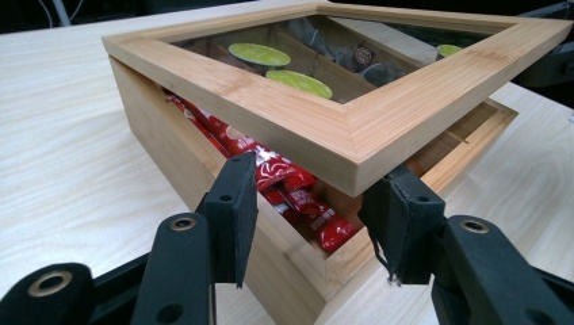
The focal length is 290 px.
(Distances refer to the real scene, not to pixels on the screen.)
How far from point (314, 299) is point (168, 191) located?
0.505 ft

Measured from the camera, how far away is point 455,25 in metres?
0.233

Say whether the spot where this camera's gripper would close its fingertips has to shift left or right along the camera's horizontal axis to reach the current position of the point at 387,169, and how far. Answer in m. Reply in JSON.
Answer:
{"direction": "right", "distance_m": 0.019}

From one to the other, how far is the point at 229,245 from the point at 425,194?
5.2cm

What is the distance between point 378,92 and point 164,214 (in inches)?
6.90

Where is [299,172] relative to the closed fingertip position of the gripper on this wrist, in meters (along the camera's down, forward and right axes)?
(-0.001, 0.077, -0.001)

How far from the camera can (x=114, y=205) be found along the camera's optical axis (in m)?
0.214

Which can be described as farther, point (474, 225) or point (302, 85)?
point (302, 85)

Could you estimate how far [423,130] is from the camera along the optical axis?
88 mm

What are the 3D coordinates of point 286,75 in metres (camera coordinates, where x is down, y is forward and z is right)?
(-0.069, 0.233, -0.001)

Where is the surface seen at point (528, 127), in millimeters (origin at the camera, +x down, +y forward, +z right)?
(-43, 357, 296)

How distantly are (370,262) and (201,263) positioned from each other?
9.1 centimetres

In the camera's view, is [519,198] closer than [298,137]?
No

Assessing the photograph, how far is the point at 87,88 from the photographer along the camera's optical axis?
0.309 meters

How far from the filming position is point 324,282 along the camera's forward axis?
0.116 meters

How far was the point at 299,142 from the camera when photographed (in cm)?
8.2

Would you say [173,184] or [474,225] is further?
[173,184]

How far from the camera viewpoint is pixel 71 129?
10.36 inches

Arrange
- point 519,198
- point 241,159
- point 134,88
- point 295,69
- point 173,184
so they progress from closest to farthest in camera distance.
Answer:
point 241,159, point 134,88, point 173,184, point 295,69, point 519,198

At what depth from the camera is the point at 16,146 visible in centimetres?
24.1

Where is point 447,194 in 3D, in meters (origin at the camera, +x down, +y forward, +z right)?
(0.025, 0.235, 0.129)

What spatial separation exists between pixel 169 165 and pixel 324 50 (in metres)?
0.177

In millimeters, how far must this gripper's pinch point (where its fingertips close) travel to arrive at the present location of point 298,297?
54

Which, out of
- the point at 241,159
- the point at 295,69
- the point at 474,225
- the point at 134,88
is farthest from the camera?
the point at 295,69

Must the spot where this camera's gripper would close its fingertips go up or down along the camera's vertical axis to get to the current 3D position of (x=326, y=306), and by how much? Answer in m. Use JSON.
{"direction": "down", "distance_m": 0.051}

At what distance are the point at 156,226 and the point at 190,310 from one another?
0.178m

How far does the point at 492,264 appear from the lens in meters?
0.056
